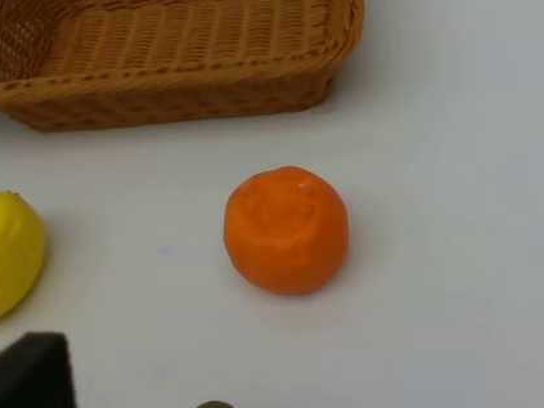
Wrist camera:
end effector lateral offset to the orange: Left by 21 mm.
forward TCP travel left to the orange: 280 mm.
